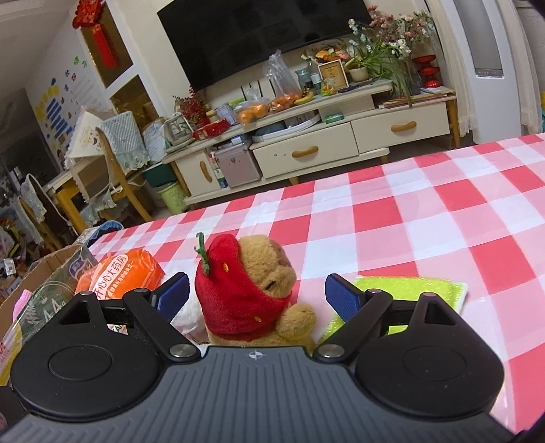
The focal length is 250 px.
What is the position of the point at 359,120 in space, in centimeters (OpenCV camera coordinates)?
(46.9, -43.3, 104.9)

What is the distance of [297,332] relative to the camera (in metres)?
0.110

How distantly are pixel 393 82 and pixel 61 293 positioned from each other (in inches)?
52.34

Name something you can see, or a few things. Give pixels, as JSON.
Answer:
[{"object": "cardboard box", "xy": [28, 279]}, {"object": "bear", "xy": [252, 292]}]

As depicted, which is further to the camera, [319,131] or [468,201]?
[319,131]

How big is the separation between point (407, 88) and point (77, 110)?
251.6cm

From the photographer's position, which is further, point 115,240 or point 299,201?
point 115,240

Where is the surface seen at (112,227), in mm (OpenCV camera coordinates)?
(-433, 38, 663)

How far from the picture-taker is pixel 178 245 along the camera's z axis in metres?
0.378

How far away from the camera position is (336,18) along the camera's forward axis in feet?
3.198

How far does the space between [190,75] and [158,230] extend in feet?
4.101

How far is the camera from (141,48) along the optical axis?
52.08 inches

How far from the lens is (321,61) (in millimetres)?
1135

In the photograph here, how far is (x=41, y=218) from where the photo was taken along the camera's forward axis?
125.7 centimetres

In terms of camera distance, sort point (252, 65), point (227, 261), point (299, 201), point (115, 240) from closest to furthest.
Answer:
1. point (227, 261)
2. point (299, 201)
3. point (115, 240)
4. point (252, 65)

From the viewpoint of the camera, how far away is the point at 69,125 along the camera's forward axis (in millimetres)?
1840

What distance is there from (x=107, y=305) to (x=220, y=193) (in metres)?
1.400

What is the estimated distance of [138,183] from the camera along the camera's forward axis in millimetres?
1602
